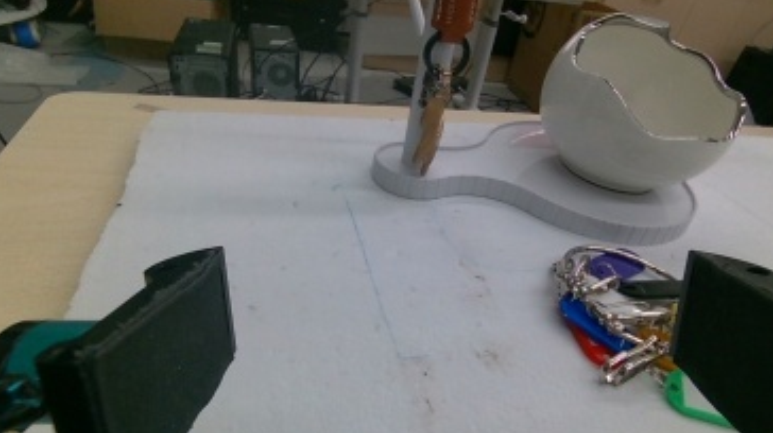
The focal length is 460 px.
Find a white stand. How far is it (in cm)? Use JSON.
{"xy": [506, 170], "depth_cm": 33.5}
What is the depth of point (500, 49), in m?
2.658
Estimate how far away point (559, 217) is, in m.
0.310
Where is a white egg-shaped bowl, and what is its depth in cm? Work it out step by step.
Position in the image: (616, 119)
Endpoints: (559, 51), (708, 167)
Span in the image = √((708 − 559)² + (167 − 51)²) = 189 px
Physical span ≈ 12.7 cm
Depth = focal length × physical span / span in the image = 460 × 12.7 / 189 = 30.9 cm
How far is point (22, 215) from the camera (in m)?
0.268
